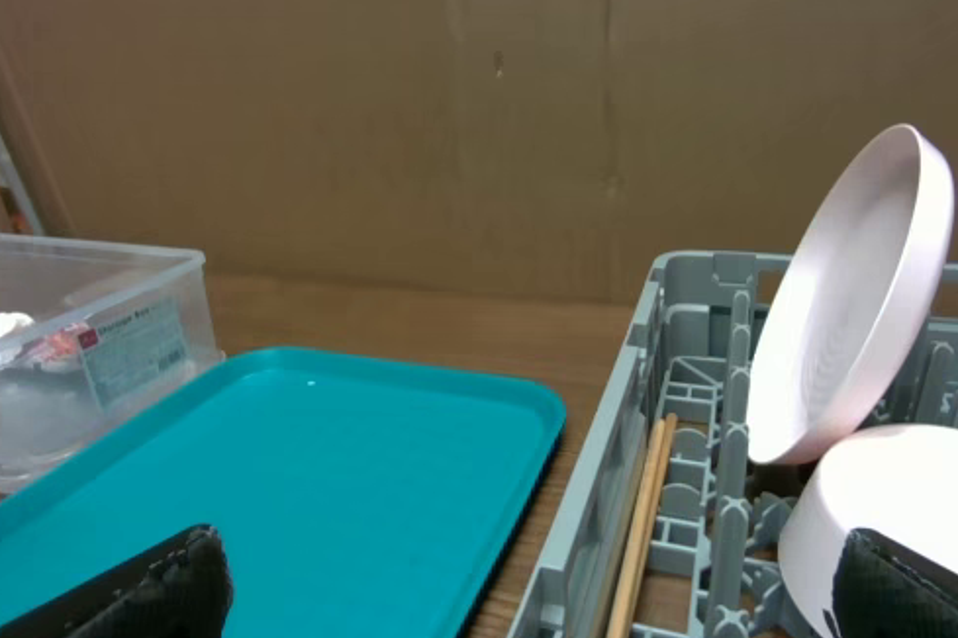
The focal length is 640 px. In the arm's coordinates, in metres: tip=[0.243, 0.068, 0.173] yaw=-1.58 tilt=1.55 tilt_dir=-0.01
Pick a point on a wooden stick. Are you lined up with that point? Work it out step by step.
Wooden stick: at (663, 429)
Going straight down, the gripper lands: below the image
Offset right in the image ≈ 0.075 m
Offset up in the image ≈ 0.262 m
Image right, in the arm's axes = (cos(yaw), sin(yaw)) = (cos(-1.58), sin(-1.58)) = (-0.009, -1.000)
Image up, in the arm's axes = (-sin(yaw), cos(yaw)) = (1.000, -0.009)
Move = offset right × image right + offset up × image up = 0.075 × (-0.009, -1.000) + 0.262 × (1.000, -0.009) = (0.261, -0.077) m
Target = tip + move = (0.243, 0.068) + (0.261, -0.077) = (0.504, -0.009) m
Distance to move = √(0.261² + (-0.077)²) = 0.272 m
Lined up (within 0.02 m)? 0.272 ≥ 0.02, so no
